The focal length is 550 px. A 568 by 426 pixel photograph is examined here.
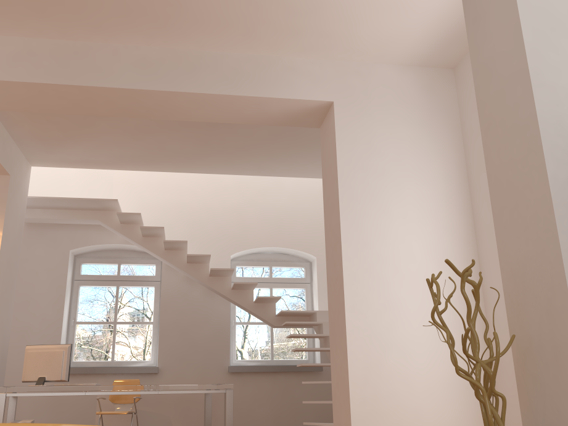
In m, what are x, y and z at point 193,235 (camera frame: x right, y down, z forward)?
(-1.34, 0.34, 8.10)

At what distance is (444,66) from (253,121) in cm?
176

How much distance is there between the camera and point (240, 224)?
8277 millimetres

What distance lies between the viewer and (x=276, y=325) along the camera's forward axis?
723 cm

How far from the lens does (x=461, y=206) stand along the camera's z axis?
451 cm

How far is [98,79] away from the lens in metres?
4.32

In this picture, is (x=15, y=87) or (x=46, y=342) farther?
(x=46, y=342)

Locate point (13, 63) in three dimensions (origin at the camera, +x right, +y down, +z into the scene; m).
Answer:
(-2.11, -1.17, 4.24)

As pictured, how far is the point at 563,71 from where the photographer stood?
1962mm

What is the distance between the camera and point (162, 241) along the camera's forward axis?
24.0 ft

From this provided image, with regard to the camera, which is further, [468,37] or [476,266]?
[476,266]

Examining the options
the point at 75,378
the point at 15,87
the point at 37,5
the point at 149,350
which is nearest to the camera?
the point at 37,5

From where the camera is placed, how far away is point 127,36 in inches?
171

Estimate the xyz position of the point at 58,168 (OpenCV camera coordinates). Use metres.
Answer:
(-3.35, -0.66, 8.07)

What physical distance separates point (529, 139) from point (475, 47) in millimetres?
586

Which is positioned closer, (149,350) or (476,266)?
(476,266)

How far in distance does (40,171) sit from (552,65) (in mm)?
7564

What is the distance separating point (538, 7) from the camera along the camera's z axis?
2.03 meters

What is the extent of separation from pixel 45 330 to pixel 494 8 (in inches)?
276

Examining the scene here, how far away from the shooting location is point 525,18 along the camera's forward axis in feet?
6.59

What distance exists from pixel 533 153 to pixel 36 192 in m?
7.49

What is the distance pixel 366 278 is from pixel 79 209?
4.57 meters

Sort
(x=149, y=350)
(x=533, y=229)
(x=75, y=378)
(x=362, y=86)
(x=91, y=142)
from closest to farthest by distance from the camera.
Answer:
1. (x=533, y=229)
2. (x=362, y=86)
3. (x=91, y=142)
4. (x=75, y=378)
5. (x=149, y=350)
